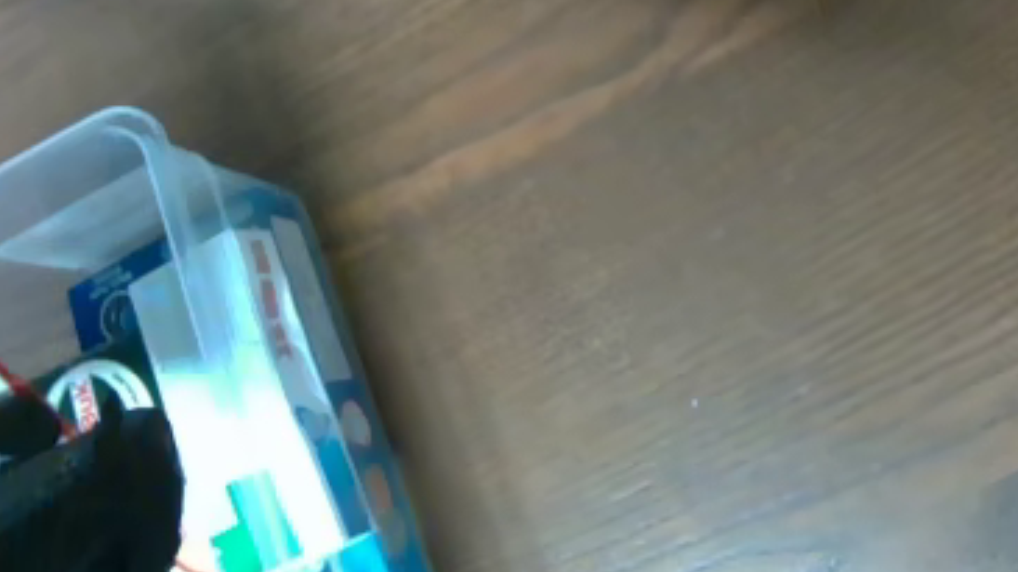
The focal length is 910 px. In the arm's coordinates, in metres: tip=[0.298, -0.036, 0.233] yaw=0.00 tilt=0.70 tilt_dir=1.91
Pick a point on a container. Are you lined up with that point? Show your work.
Container: at (110, 244)
Spot straight below the gripper: (810, 400)
Error right in the picture ≈ -0.266 m
Error up in the picture ≈ 0.057 m
Picture right, in the arm's axes = (cos(yaw), sin(yaw)) = (cos(0.00), sin(0.00)) = (1.000, 0.000)
Picture up, in the arm's axes = (-sin(yaw), cos(yaw)) = (0.000, 1.000)
Move = error right × picture right + error up × picture up = -0.266 × (1.000, 0.000) + 0.057 × (0.000, 1.000) = (-0.266, 0.057) m
Goal = tip + move = (0.298, -0.036) + (-0.266, 0.057) = (0.032, 0.021) m
Distance to move = √((-0.266)² + 0.057²) = 0.272 m
Lined up (within 0.02 m)? 0.272 ≥ 0.02, so no
